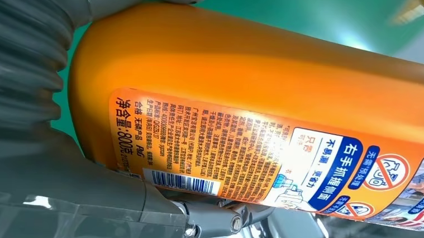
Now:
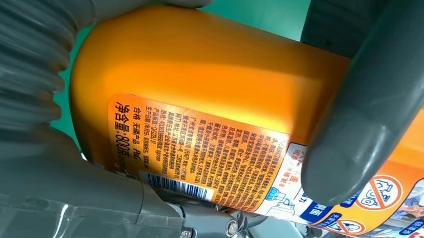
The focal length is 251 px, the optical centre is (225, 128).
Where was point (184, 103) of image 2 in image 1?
moved
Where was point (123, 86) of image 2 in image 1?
moved
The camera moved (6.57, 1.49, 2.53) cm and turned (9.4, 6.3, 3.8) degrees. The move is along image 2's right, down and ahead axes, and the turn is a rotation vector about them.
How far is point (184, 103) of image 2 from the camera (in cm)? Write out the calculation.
In image 1: it moved, so can't triangulate
Depth by eye ≈ 8.1 cm
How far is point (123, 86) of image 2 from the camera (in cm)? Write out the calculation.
In image 1: it moved, so can't triangulate
Depth by eye ≈ 8.0 cm
